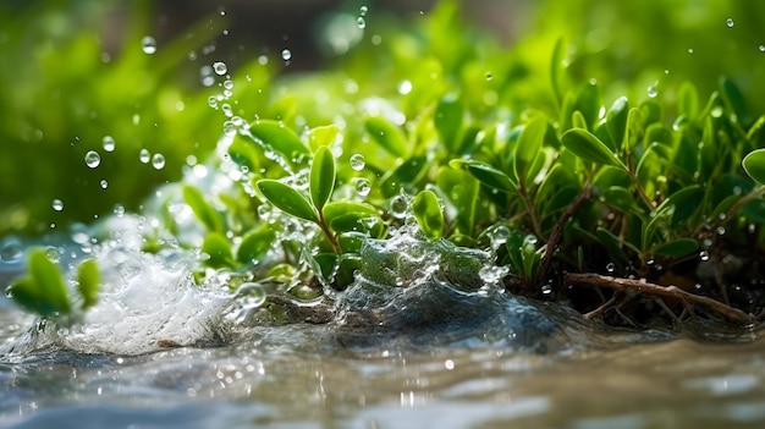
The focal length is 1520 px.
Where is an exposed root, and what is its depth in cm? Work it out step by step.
Location: (659, 295)
Endpoints: (563, 278), (754, 317)
Apparent span = √((754 − 563)² + (317 − 278)²) = 195 px
Actual span ≈ 6.1 cm
Distance from the camera = focal length × actual span ÷ apparent span = 1520 × 6.1 ÷ 195 = 47.5 cm
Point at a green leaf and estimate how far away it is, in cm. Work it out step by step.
Location: (529, 146)
Endpoints: (517, 180), (540, 115)
Apparent span = √((540 − 517)² + (180 − 115)²) = 69 px
Actual span ≈ 2.2 cm
Distance from the camera = focal length × actual span ÷ apparent span = 1520 × 2.2 ÷ 69 = 48.5 cm
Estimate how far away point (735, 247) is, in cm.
53.2
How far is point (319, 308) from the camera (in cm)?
49.4
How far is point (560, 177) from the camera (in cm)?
51.4
